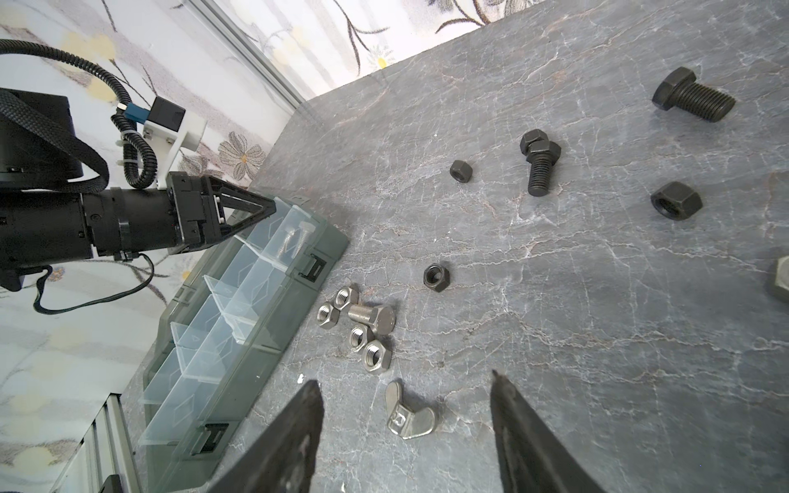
Which edge of the black hex-head bolt at (680, 91), right or left as the camera sees it, should a person grab to hold it at the end farthest from the gripper?
Answer: right
To move the black nut at (675, 201) to the centre of the picture, should it be slid left or right?
Answer: left
From the viewpoint of someone looking out from the camera, is the black nut at (675, 201) on their left or right?
Answer: right
